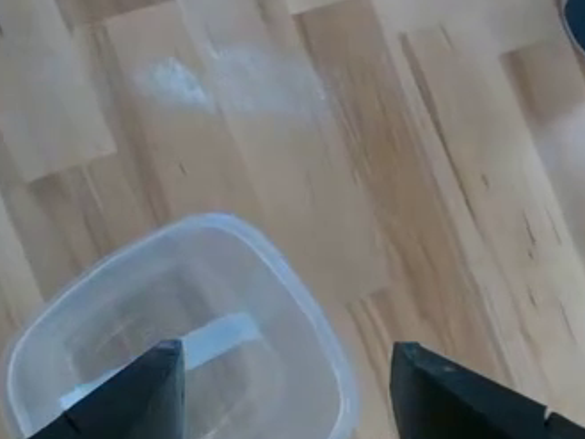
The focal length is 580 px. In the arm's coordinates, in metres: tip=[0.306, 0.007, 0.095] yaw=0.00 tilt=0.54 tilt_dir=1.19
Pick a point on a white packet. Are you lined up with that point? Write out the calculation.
White packet: pixel (205, 343)
Spot straight below the gripper: (202, 352)
Error right in the picture ~ 0.001 m
Error up in the picture ~ 0.004 m
Picture right, in the arm's axes = (cos(yaw), sin(yaw)) = (cos(0.00), sin(0.00)) = (1.000, 0.000)
Picture up, in the arm's axes = (-sin(yaw), cos(yaw)) = (0.000, 1.000)
Move = error right * picture right + error up * picture up = 0.001 * (1.000, 0.000) + 0.004 * (0.000, 1.000) = (0.001, 0.004) m
Target = tip + move = (0.306, 0.007) + (0.001, 0.004) = (0.307, 0.011) m
Length of the move = sqrt(0.001**2 + 0.004**2) = 0.004 m
Lined up (within 0.02 m)? 0.004 < 0.02, so yes
